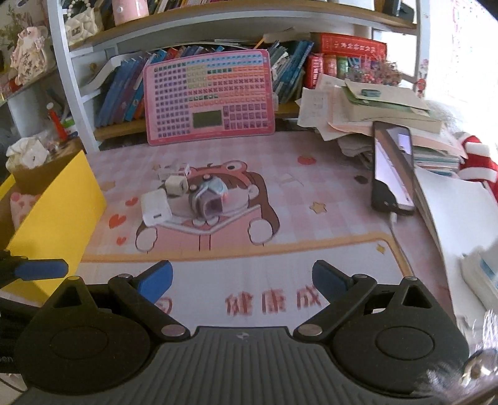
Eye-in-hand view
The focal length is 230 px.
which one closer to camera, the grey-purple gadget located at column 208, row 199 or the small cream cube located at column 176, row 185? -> the grey-purple gadget
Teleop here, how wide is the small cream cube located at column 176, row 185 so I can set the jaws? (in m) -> 0.041 meters
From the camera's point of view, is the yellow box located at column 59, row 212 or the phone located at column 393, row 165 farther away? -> the phone
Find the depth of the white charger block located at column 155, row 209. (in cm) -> 32.4 centimeters
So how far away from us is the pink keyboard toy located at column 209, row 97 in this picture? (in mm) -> 511 millimeters
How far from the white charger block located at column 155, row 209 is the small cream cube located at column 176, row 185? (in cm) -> 6.5 centimeters
